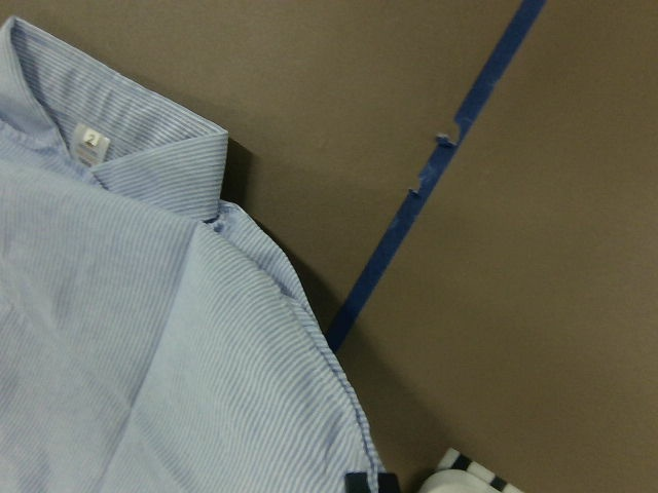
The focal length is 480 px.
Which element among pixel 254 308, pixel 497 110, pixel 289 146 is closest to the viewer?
pixel 254 308

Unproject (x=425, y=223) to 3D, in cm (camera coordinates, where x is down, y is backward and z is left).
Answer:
(-1.1, -24.5, -4.9)

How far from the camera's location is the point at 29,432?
0.823 feet

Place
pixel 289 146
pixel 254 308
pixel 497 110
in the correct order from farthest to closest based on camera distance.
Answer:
pixel 289 146 > pixel 497 110 > pixel 254 308

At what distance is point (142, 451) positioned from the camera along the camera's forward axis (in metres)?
0.227

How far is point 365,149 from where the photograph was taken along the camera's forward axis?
25.3 centimetres

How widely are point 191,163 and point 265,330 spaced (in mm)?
97

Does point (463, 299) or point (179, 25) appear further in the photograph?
point (179, 25)

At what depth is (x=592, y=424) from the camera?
23.0 cm

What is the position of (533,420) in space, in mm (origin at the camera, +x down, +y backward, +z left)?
(87, -236, -101)

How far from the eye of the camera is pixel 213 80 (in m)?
0.271

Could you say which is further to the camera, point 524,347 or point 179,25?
point 179,25

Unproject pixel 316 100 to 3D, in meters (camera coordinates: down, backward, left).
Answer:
(-0.079, -0.258, 0.008)

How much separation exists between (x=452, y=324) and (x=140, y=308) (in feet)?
0.511

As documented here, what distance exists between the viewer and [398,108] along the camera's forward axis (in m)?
0.248

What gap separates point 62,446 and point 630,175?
31.4cm

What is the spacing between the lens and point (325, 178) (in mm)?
258

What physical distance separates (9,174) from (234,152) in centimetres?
11.3

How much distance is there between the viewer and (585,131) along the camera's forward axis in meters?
0.227

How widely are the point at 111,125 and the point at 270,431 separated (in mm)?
178

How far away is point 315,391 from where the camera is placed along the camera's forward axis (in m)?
0.174

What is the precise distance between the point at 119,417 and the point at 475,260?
0.639 feet

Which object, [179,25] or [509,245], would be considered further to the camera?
[179,25]
